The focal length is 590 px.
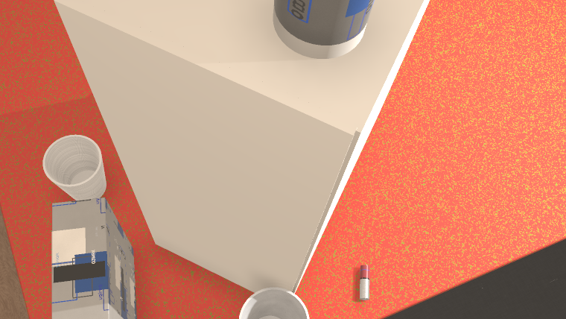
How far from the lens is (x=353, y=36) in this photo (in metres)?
0.380

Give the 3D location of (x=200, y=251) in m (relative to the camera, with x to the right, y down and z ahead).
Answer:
(-0.111, 0.125, 0.803)

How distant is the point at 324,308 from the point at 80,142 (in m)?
0.429

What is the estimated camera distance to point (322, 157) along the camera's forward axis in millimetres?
412

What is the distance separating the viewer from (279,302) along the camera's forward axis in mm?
802

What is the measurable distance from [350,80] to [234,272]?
1.615 ft

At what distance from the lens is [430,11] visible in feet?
3.662

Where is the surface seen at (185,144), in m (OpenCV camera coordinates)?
(-0.083, -0.013, 0.504)

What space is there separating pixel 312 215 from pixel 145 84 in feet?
0.583

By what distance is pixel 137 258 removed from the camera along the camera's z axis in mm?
879

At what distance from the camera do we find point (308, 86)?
0.382 metres

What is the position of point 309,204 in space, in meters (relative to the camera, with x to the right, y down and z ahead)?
(0.022, 0.037, 0.493)

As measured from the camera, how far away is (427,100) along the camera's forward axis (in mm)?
1033

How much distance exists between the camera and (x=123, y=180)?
3.048ft

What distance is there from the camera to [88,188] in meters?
0.852

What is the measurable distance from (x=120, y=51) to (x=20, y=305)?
139.3cm
